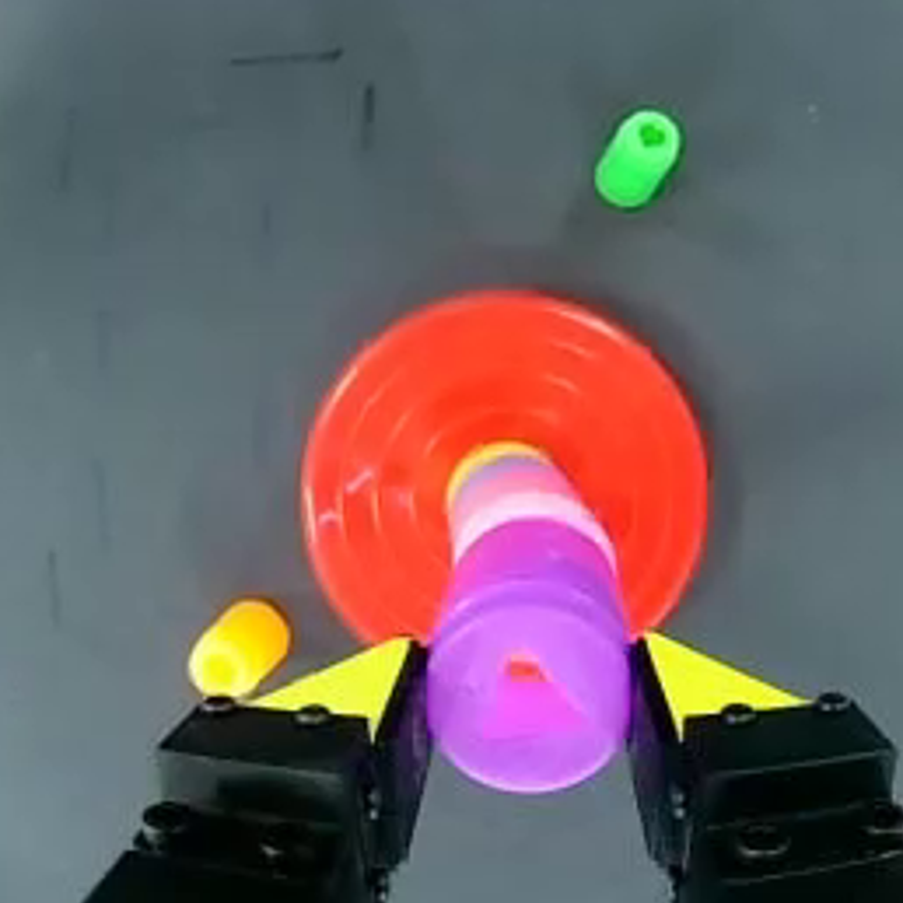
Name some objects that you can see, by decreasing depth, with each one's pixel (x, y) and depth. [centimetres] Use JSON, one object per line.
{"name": "red plate", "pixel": [467, 372], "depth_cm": 29.6}
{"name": "yellow cup", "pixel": [246, 642], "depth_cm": 26.6}

